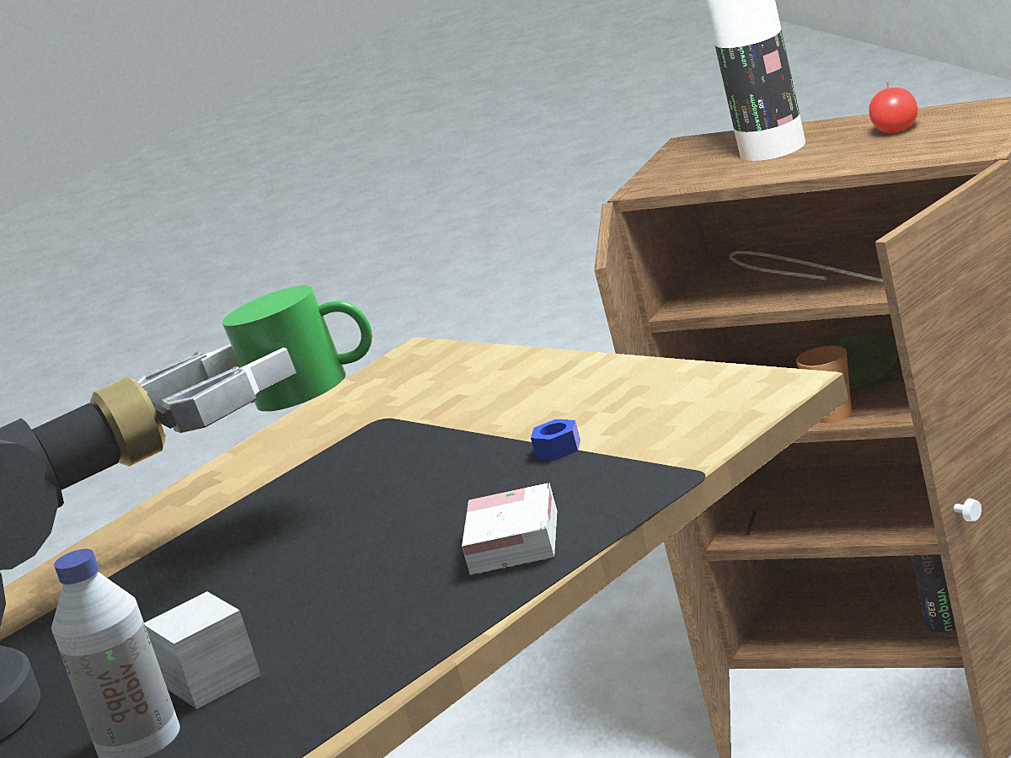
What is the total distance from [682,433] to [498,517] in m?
0.221

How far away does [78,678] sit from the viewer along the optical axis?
170.5cm

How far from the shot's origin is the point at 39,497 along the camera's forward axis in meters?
1.926

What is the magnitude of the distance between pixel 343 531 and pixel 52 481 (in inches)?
10.04

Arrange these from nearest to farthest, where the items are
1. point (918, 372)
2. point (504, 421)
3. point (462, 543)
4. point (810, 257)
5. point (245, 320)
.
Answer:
point (462, 543), point (245, 320), point (504, 421), point (918, 372), point (810, 257)

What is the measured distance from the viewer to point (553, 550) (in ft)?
6.108

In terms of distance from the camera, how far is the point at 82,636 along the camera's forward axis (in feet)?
5.531

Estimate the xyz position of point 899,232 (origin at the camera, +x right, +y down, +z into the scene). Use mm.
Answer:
(449, -168, 2648)

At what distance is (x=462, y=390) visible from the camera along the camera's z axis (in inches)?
89.14

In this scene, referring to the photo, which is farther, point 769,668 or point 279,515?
point 769,668

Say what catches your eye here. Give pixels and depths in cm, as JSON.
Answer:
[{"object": "nut", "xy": [555, 439], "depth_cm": 203.9}, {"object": "box", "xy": [510, 529], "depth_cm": 186.5}]

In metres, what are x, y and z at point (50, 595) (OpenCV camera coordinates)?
(-0.402, 0.192, 2.053)

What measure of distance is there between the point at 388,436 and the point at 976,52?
12.431 feet

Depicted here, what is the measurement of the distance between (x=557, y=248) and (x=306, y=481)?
313.8 cm

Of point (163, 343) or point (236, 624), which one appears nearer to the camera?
point (236, 624)

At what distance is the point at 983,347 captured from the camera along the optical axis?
278.0cm

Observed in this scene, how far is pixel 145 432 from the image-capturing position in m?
1.965

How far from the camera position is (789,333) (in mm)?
3292
